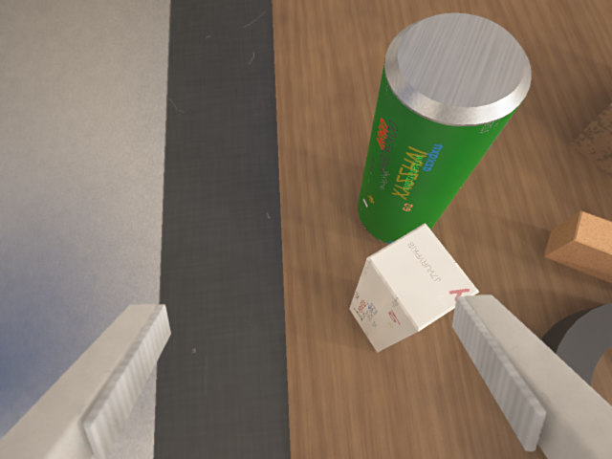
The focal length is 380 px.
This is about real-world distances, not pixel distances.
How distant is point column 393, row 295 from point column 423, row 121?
6.3 cm.
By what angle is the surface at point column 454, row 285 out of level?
0 deg.
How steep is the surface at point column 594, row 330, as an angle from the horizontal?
0 deg.
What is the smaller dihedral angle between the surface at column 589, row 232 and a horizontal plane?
0 deg.
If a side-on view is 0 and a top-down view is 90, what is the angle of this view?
68 deg.
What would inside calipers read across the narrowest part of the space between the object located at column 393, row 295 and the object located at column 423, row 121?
2.8 cm.
